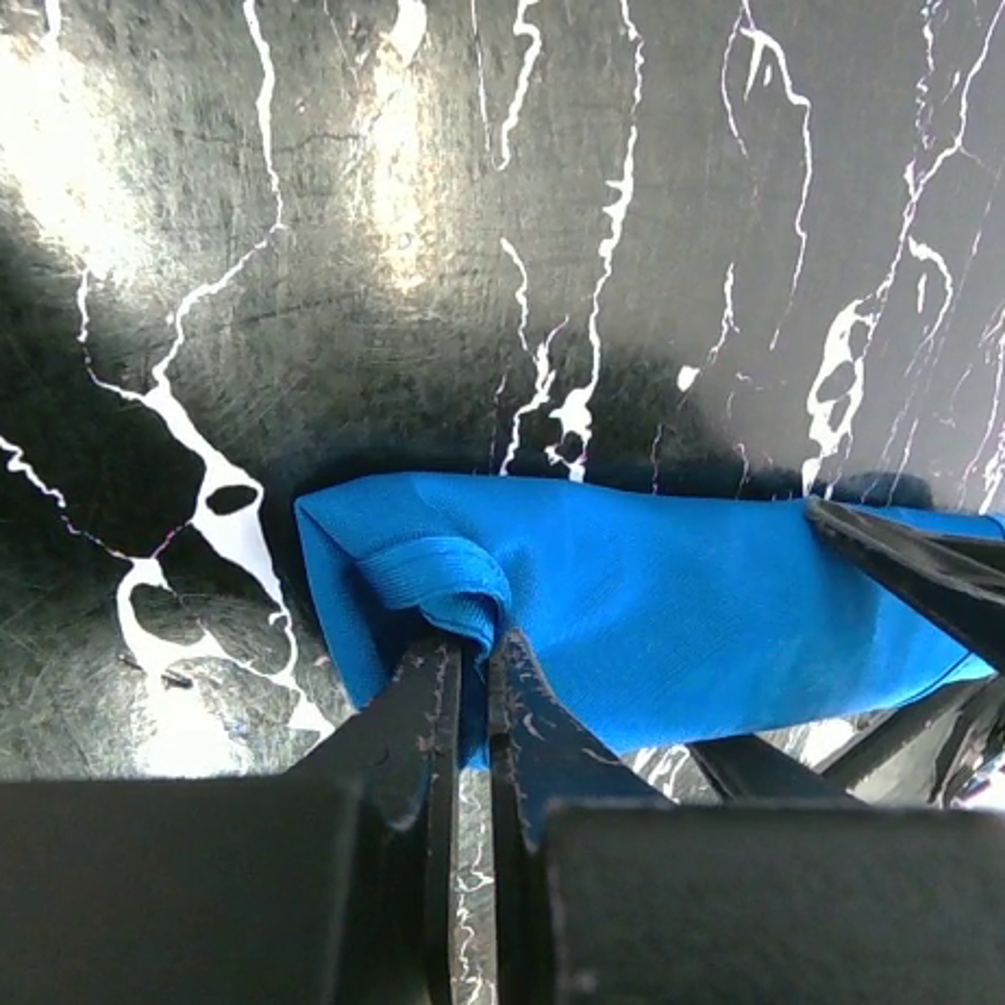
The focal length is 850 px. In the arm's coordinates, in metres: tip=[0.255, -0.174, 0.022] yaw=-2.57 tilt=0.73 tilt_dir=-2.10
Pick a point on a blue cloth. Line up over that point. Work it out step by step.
Blue cloth: pixel (686, 621)
Where the gripper would land: (437, 603)
Error right in the picture ≈ 0.046 m
Error up in the picture ≈ -0.012 m
Picture right, in the arm's axes = (cos(yaw), sin(yaw)) = (cos(-2.57), sin(-2.57)) = (-0.841, -0.541)
Picture up, in the arm's axes = (-sin(yaw), cos(yaw)) = (0.541, -0.841)
Move = error right × picture right + error up × picture up = 0.046 × (-0.841, -0.541) + (-0.012) × (0.541, -0.841) = (-0.045, -0.015) m
Target = tip + move = (0.255, -0.174) + (-0.045, -0.015) = (0.210, -0.189) m
Distance to move = √((-0.045)² + (-0.015)²) = 0.047 m
Lined up to begin with (within 0.02 m)? 0.047 ≥ 0.02, so no
